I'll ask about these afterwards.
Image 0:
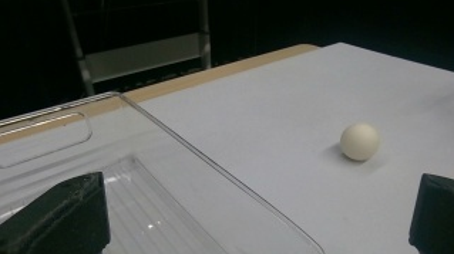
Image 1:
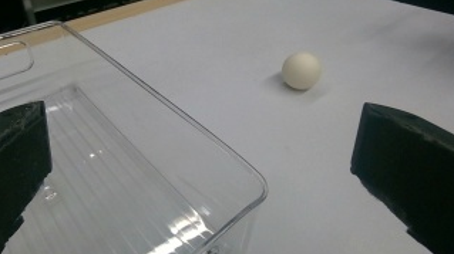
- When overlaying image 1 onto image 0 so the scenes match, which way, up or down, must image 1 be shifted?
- down
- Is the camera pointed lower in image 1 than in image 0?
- yes
